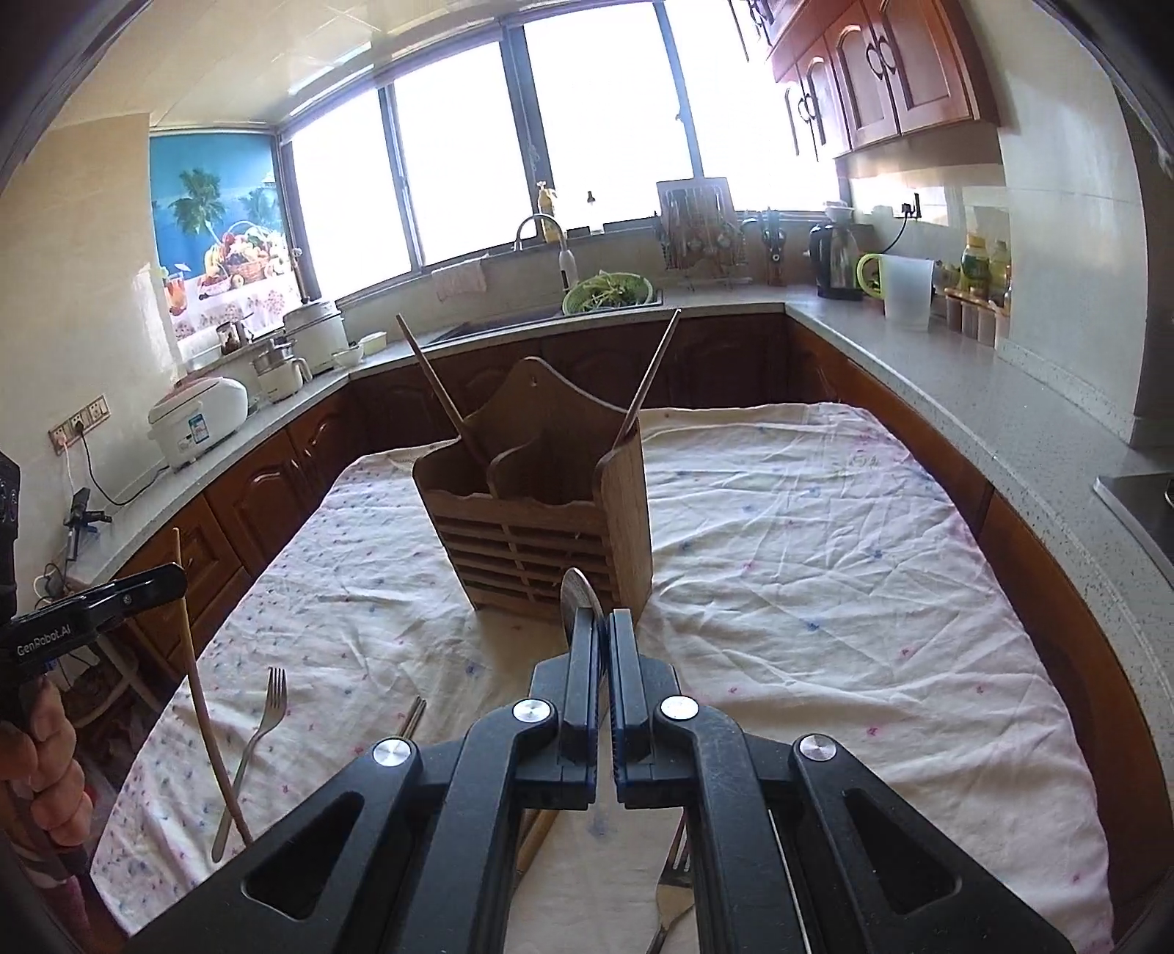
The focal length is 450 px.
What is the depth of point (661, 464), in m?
0.518
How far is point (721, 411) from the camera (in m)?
0.564
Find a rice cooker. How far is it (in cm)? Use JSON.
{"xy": [218, 402], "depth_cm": 96.8}
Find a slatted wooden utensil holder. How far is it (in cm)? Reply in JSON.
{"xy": [540, 508], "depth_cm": 27.3}
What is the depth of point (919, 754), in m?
0.183
